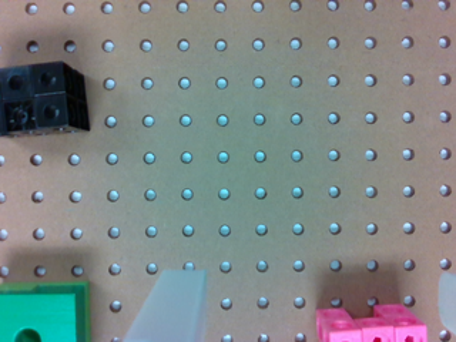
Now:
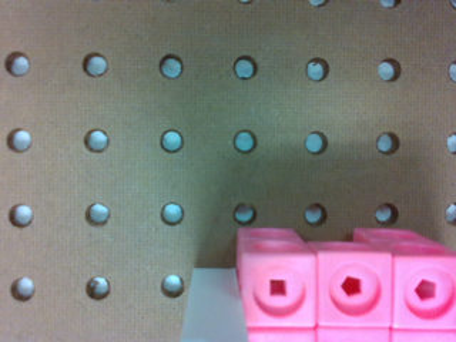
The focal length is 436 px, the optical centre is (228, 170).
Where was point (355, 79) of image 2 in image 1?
[391, 233]
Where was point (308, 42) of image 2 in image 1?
[366, 215]
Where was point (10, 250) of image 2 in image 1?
[221, 321]
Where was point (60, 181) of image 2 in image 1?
[245, 287]
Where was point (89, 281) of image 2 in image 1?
[259, 336]
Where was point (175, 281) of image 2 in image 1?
[301, 336]
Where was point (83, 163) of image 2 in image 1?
[255, 277]
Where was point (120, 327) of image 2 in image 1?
out of view
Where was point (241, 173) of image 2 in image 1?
[334, 281]
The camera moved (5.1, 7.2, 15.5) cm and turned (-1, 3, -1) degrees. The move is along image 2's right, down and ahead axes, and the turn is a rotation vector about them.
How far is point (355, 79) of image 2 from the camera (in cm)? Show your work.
In image 1: (391, 233)
Lens distortion: small
Without the rotation = (391, 233) rotated by (1, -3, 1) degrees = (364, 227)
Disparity in y = 227 − 79 = 148 px
Pixels from centre = 227 − 170 = 57 px
Depth = (focal length × move down − pixels from centre × move ahead) ÷ disparity = (436 × 7.2 − 57 × 15.5) ÷ 148 = (3139.2 − 883.5) ÷ 148 = 2255.7 ÷ 148 = 15.2 cm
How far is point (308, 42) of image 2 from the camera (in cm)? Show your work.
In image 1: (366, 215)
Lens distortion: small
Without the rotation = (366, 215) rotated by (1, -3, 1) degrees = (340, 209)
Disparity in y = 209 − 42 = 167 px
Pixels from centre = 209 − 170 = 39 px
Depth = (focal length × move down − pixels from centre × move ahead) ÷ disparity = (436 × 7.2 − 39 × 15.5) ÷ 167 = (3139.2 − 604.5) ÷ 167 = 2534.7 ÷ 167 = 15.2 cm
